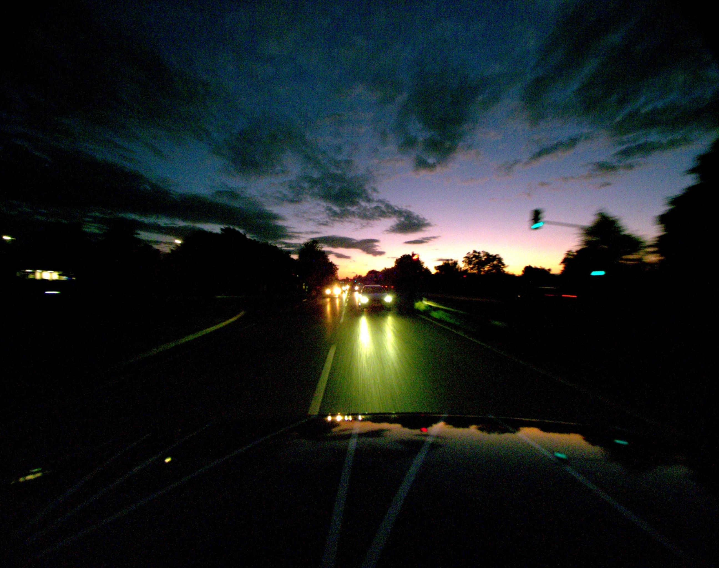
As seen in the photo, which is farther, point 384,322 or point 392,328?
point 384,322

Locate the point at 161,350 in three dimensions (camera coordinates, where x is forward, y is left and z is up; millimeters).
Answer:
(6262, 4953, -1578)

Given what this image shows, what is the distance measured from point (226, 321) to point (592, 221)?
27789 millimetres

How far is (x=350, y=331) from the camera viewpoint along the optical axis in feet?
29.1

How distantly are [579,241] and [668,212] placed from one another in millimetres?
5413

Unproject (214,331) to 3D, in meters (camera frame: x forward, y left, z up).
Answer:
(9.12, 5.31, -1.61)

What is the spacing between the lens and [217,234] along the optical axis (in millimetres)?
48715

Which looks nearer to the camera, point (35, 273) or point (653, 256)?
point (653, 256)

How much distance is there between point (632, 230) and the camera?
20.0 meters

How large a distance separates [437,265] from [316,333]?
49.6 m

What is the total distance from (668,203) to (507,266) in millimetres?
46277

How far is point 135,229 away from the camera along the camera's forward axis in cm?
4956

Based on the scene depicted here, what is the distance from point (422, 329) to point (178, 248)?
50121mm

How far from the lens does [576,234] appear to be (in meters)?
22.4

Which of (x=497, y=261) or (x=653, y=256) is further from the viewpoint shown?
(x=497, y=261)

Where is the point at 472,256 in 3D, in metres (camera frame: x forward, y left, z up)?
(69.55, -30.85, 8.24)

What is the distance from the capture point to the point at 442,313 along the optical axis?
1104 cm

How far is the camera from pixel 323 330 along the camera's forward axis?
9068mm

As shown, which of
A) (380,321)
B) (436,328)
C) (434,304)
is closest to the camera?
(436,328)

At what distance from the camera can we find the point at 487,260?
65.9m

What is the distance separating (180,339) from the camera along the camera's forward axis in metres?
7.39

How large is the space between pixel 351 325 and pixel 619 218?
2568 cm

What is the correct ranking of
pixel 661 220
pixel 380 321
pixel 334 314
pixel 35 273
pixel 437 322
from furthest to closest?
1. pixel 35 273
2. pixel 661 220
3. pixel 334 314
4. pixel 380 321
5. pixel 437 322
